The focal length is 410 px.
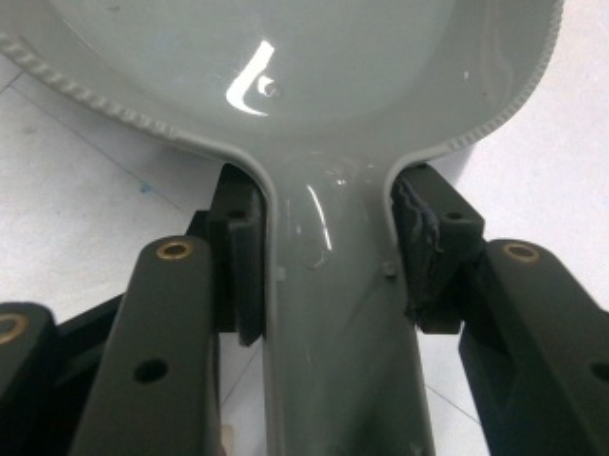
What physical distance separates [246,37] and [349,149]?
45mm

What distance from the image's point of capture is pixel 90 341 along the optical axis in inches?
2.75

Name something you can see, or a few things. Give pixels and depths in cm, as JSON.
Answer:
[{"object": "grey handle", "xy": [335, 314], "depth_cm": 8.4}]

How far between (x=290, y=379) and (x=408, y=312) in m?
0.03

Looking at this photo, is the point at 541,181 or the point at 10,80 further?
the point at 541,181

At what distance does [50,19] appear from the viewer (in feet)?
0.31

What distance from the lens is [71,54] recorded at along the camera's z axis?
0.299 feet

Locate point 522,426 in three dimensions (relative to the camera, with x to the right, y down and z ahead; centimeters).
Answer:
(3.2, 3.0, 6.2)

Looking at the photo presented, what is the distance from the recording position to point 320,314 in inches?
3.32

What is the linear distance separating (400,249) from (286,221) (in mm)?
26

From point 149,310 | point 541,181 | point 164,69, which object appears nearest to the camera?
point 149,310

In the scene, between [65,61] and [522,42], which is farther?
[522,42]

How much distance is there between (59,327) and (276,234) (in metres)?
0.04

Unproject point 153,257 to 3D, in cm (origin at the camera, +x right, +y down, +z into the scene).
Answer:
(-2.8, 0.5, 7.5)

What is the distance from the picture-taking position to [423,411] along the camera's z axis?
75 mm

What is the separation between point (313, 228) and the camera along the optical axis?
9.1cm

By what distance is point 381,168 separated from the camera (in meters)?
0.10

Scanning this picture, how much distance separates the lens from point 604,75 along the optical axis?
176 mm
